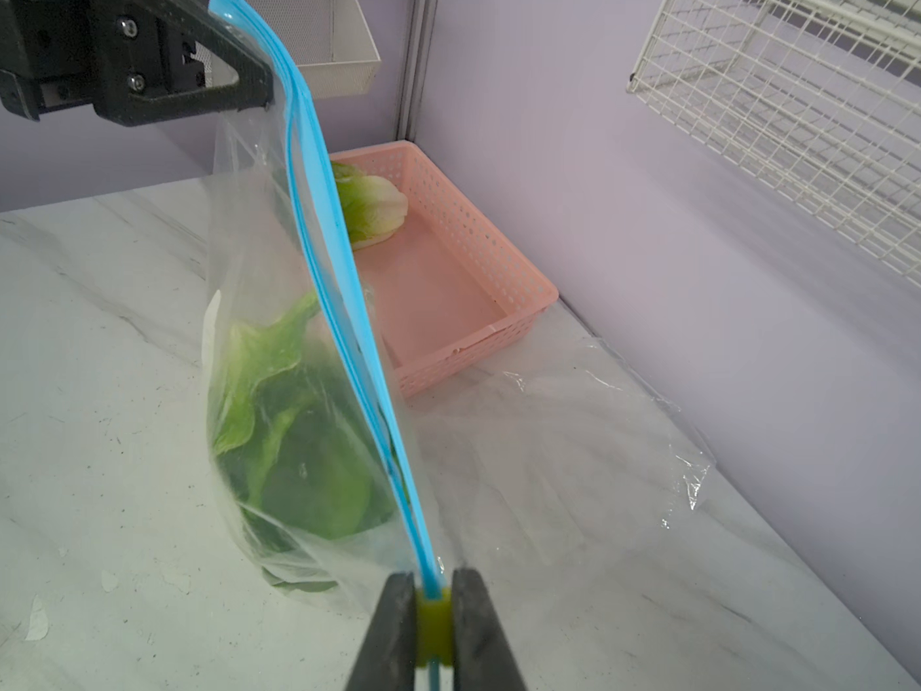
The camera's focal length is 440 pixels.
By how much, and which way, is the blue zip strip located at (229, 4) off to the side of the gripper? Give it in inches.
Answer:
Estimate: 3.7 inches left.
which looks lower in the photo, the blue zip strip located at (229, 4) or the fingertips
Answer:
In the photo, the fingertips appear lower than the blue zip strip located at (229, 4).
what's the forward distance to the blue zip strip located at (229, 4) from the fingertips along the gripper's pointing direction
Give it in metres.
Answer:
0.186 metres more.
